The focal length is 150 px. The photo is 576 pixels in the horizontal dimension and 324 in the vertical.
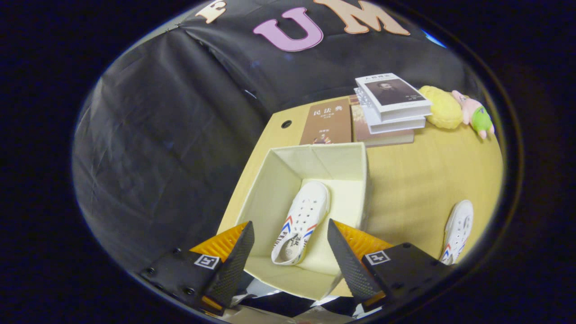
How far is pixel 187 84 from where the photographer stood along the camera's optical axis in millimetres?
519

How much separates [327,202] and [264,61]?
852 millimetres

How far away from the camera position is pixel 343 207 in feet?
1.013

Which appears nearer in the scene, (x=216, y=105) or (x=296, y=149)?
(x=296, y=149)

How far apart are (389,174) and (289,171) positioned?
0.255 m

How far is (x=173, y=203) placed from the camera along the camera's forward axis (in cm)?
51.9

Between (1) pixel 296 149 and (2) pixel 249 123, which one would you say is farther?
(2) pixel 249 123

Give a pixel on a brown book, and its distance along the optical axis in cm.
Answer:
(326, 121), 47.6 cm

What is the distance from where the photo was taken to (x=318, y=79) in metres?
0.661

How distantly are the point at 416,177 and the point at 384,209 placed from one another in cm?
12.3

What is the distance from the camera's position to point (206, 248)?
7.9cm

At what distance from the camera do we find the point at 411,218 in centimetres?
22.4

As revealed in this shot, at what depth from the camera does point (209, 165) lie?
2.231 feet

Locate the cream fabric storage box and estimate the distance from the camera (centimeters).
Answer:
[274,179], 32.0 centimeters

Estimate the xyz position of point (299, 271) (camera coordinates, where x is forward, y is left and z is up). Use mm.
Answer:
(234, -16, -246)

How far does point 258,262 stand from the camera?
23.3 cm

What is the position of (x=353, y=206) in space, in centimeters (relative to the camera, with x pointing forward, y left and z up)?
(29.6, -13.8, -9.8)

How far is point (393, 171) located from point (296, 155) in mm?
248

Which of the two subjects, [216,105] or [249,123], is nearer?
[216,105]
